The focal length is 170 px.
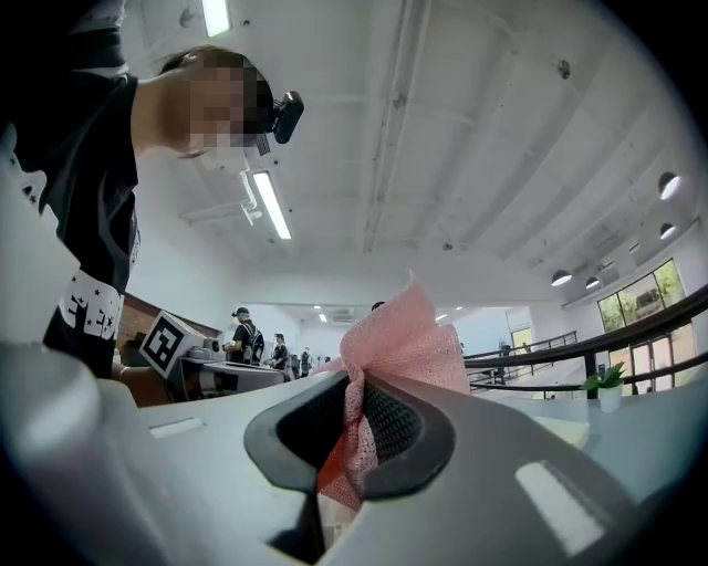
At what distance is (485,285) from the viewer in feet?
12.894

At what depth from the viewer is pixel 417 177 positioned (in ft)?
7.847

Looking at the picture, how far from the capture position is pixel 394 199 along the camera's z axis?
2.799 meters

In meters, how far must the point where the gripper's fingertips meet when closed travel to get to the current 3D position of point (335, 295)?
3.516

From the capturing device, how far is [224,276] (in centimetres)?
298.3

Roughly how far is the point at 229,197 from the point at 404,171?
2.858 m

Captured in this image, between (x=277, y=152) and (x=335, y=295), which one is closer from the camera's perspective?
(x=277, y=152)

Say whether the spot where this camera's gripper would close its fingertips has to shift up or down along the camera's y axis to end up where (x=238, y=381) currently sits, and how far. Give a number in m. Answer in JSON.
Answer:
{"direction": "down", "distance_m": 0.060}

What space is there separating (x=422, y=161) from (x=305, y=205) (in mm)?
2062

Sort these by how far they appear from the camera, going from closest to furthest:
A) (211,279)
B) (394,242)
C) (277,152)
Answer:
(277,152), (211,279), (394,242)

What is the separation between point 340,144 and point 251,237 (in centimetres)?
245.9

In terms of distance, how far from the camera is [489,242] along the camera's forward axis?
3.732 m

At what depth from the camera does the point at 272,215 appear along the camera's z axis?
2.155 meters

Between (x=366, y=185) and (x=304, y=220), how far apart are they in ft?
4.615

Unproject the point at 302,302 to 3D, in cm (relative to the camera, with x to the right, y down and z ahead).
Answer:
(-109.8, 34.0, 351.9)

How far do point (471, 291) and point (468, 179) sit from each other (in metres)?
2.757

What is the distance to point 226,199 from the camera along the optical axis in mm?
2184

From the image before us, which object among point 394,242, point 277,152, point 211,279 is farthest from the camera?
point 394,242

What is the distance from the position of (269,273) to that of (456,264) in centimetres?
469.9

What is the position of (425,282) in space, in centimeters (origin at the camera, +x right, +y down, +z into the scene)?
(172.8, -10.1, 383.1)

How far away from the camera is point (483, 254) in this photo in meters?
4.131

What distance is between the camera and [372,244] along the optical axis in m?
3.651

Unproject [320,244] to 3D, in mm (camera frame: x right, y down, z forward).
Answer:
(-769, -971, 3774)

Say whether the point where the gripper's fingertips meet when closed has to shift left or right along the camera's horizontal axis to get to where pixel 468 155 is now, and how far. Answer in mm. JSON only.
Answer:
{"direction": "right", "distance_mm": 1768}

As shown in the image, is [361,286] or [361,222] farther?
[361,286]

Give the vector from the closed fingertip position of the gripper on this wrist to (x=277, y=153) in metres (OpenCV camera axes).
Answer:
(-1.049, -1.908, 1.729)

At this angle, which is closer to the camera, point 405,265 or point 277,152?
point 277,152
